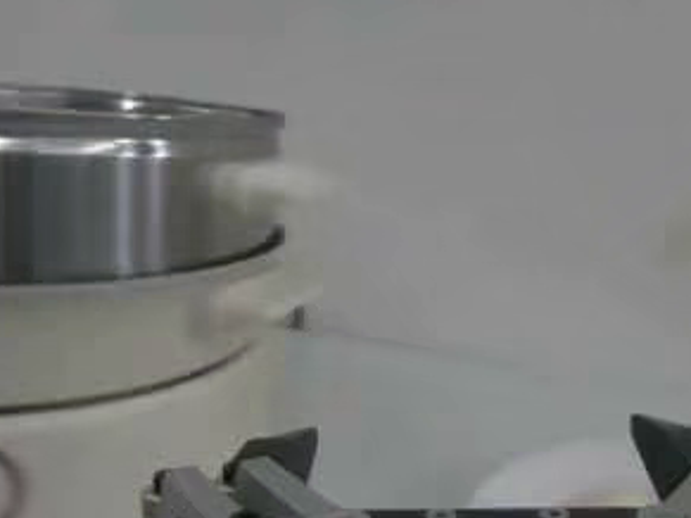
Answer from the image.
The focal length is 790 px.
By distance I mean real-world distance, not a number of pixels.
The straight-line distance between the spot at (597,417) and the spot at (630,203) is 18.9 cm.
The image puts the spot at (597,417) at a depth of 66.5 cm.
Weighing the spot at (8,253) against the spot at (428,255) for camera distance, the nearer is the spot at (8,253).
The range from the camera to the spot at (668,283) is 65.3 cm.
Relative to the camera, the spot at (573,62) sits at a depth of 64.8 cm.
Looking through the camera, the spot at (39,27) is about 75.5 cm away.
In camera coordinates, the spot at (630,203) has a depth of 65.2 cm.
